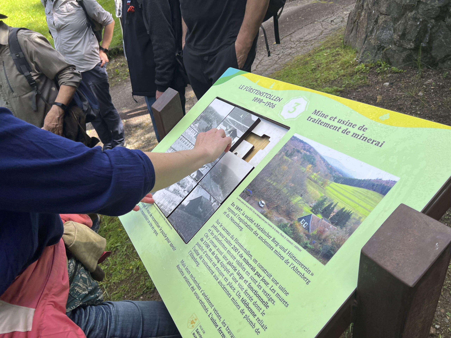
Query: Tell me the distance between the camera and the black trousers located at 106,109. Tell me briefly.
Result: 4.04 metres, roughly.
